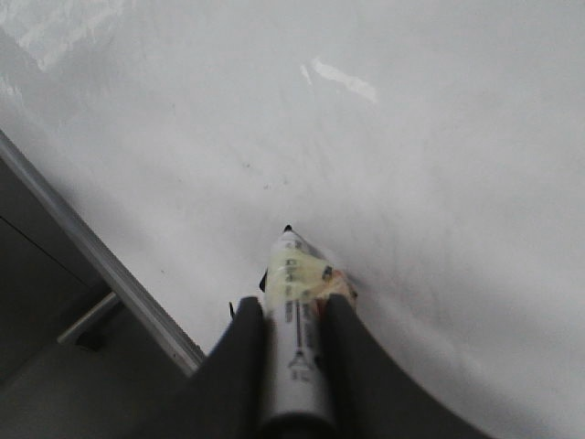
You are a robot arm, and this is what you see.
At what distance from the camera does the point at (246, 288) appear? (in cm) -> 23.3 centimetres
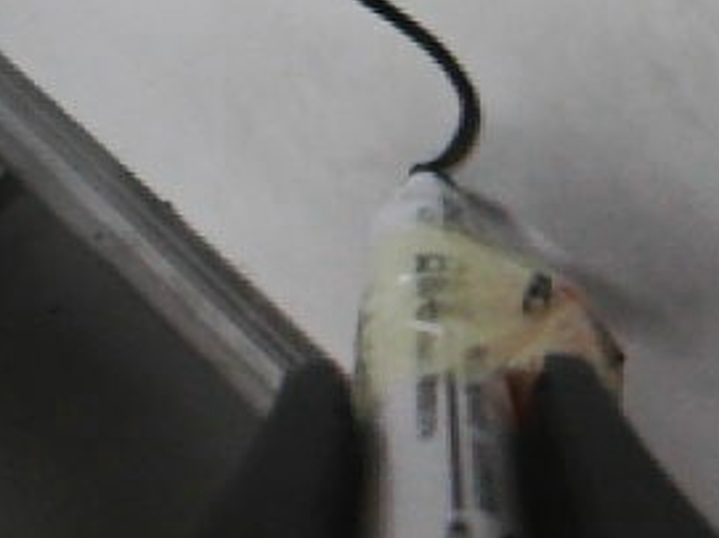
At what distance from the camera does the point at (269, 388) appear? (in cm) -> 23.7 centimetres
